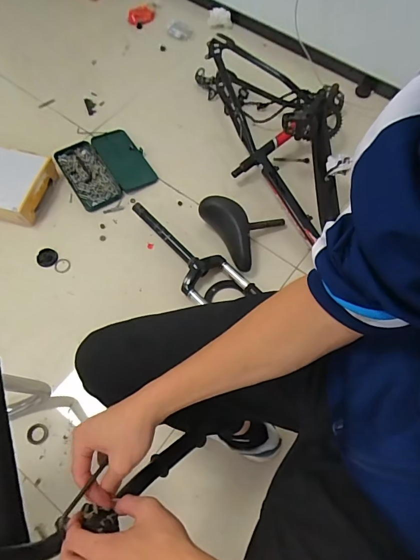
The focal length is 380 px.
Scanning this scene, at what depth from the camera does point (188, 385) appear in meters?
0.386

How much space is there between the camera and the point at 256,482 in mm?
823

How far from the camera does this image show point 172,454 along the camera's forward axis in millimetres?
545

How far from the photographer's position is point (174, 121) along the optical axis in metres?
1.299

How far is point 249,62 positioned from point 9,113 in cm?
83.3

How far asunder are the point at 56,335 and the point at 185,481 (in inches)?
18.47

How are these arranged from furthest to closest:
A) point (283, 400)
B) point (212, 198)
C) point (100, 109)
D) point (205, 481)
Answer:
1. point (100, 109)
2. point (212, 198)
3. point (205, 481)
4. point (283, 400)

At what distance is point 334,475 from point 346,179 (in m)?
0.851

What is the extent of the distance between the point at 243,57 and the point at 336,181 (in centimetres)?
48.1

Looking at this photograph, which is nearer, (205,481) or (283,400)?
(283,400)

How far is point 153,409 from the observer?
0.387 metres

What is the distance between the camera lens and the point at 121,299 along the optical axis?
1.002 metres

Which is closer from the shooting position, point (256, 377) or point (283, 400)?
point (256, 377)

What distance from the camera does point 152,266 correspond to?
103.9 cm

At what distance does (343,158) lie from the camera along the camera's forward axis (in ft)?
3.409

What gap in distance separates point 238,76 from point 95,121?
49.2cm

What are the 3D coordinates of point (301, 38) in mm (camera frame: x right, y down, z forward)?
(338, -892, 1400)

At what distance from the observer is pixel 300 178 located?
117.2 cm

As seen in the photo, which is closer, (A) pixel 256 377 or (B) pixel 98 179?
(A) pixel 256 377

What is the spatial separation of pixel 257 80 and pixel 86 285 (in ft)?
2.720

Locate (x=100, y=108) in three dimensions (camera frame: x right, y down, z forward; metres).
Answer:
(-0.365, -0.573, 1.269)

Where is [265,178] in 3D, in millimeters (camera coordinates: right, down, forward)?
(169, -307, 1151)

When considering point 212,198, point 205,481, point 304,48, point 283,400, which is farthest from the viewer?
point 304,48
